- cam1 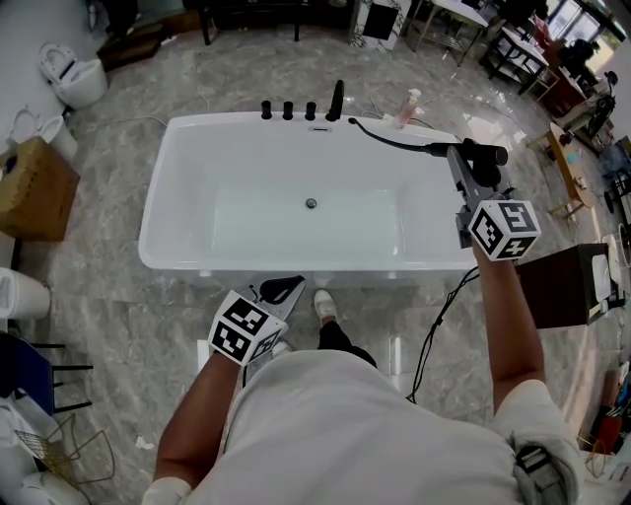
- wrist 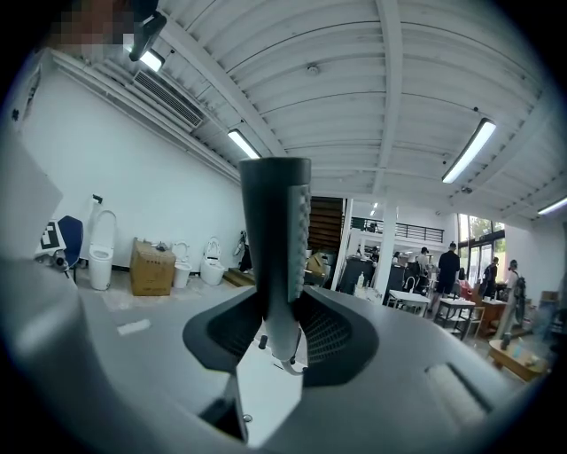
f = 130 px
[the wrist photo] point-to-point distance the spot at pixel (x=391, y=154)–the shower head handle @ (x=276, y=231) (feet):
8
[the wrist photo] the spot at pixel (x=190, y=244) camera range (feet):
9
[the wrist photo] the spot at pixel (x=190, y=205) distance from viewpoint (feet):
8
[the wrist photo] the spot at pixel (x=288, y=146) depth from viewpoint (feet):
7
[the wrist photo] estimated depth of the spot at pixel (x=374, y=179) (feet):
8
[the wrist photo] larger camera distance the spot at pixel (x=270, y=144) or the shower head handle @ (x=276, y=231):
spot at pixel (x=270, y=144)
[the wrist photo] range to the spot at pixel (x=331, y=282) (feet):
10
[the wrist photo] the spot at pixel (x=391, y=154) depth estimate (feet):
5
